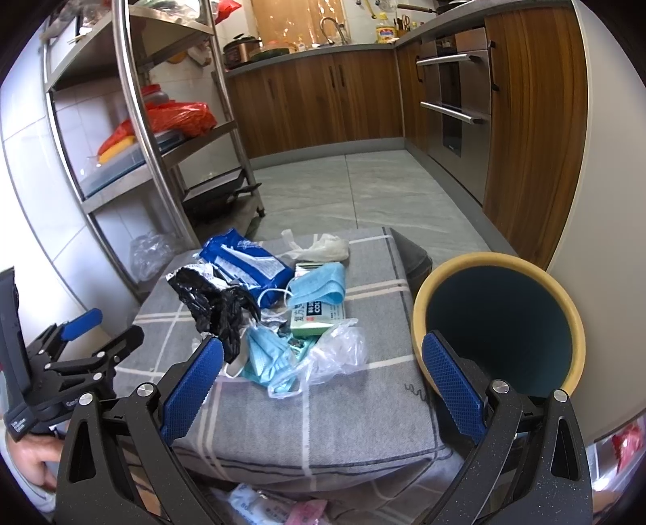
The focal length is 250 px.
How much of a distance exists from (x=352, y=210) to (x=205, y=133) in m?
0.638

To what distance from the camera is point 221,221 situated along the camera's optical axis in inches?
34.98

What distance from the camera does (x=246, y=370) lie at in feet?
0.876

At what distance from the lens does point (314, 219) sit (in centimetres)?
98.7

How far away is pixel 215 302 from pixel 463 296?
354mm

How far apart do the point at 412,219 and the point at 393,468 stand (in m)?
0.842

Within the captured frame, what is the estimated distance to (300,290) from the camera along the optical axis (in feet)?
1.066

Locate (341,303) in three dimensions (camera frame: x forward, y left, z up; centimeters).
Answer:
(32.0, -2.3, -4.8)

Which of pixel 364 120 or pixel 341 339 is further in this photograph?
pixel 364 120

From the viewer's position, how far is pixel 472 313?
14.49 inches

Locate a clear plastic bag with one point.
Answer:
(341, 351)

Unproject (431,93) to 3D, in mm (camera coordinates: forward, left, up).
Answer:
(840, -483, 777)

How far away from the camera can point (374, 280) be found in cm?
36.7

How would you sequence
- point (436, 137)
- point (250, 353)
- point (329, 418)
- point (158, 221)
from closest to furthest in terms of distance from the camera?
1. point (329, 418)
2. point (250, 353)
3. point (158, 221)
4. point (436, 137)

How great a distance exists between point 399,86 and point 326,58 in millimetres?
502

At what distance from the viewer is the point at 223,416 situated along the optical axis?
23.7 centimetres

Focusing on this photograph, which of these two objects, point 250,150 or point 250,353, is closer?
point 250,353

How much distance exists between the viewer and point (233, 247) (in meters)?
0.401
